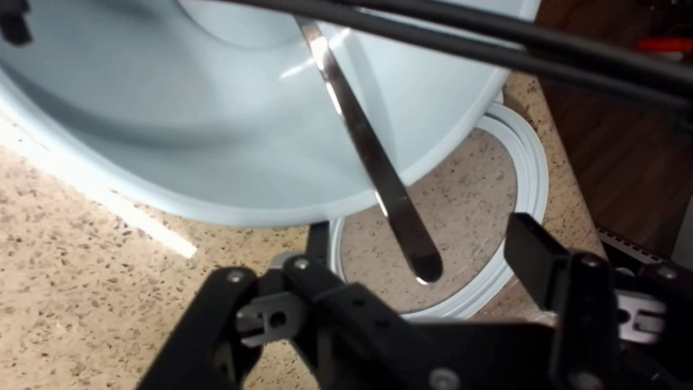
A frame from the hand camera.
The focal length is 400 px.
The range from the camera to the surface at (238,255) is 23.3cm.
The surface at (675,212) has a depth from the camera of 221.4cm.
The surface at (480,375) lies at roughly 7.9cm from the camera.
The distance from the surface at (480,375) to the surface at (86,42) is 15.8cm.
